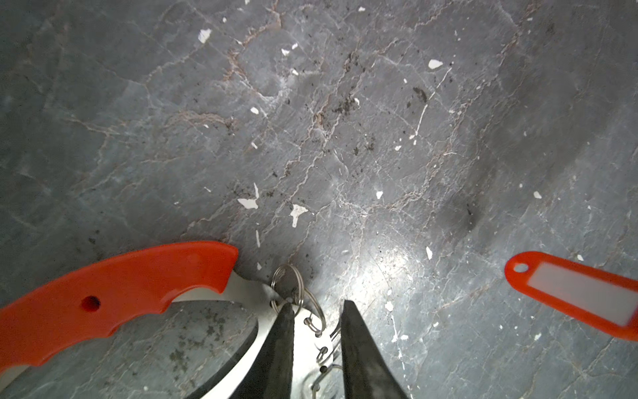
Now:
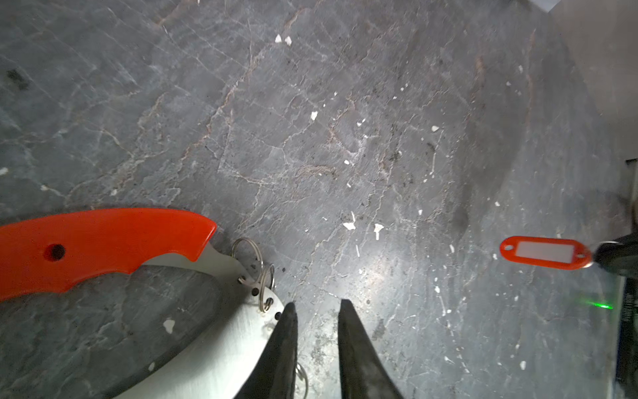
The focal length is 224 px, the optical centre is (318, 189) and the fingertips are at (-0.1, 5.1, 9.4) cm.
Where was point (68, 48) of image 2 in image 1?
out of view
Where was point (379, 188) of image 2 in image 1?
[308, 154]
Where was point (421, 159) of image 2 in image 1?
[396, 113]
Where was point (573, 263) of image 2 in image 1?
[629, 329]
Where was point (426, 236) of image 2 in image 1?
[384, 231]
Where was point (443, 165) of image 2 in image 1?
[440, 126]
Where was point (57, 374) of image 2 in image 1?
out of view
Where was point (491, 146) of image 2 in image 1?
[550, 99]
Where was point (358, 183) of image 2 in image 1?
[272, 143]
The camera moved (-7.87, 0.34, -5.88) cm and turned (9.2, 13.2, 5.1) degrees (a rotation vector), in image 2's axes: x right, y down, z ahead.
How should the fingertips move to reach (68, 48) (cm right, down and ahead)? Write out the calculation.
In image 1: out of view, so can't triangulate
Depth ≈ 10.6 cm
Right of the camera ≈ -11.9 cm
Down from the camera ≈ -6.2 cm
From the fingertips = (right, down, depth) - fingertips = (-11.9, -6.2, 10.6) - (-0.1, 5.1, 9.4) = (-11.8, -11.3, 1.2) cm
Between the fingers? no
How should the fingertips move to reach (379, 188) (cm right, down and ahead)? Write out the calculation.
In image 1: (308, 154)
Lens distortion: small
Corrected for the turn = (308, 154) rotated by (-9.2, -13.2, -5.1) degrees = (254, 193)
Parallax in x = 254 - 379 = -125 px
Pixels from centre = 254 - 318 = -64 px
Depth = (focal length · move right - pixels from centre · move ahead) / parallax = (224 · (-7.87) - (-64) · (-5.88)) / (-125) = (-1762.88 - 376.32) / (-125) = -2139.2 / (-125) = 17.1 cm
Right of the camera = (x - centre x) · depth / focal length = (379 - 318) · 17.1 / 224 = 4.7 cm
Down from the camera = (y - centre y) · depth / focal length = (188 - 189) · 17.1 / 224 = -0.1 cm
From the fingertips = (right, down, depth) - fingertips = (4.7, -0.1, 17.1) - (-0.1, 5.1, 9.4) = (4.8, -5.2, 7.7) cm
Between the fingers? no
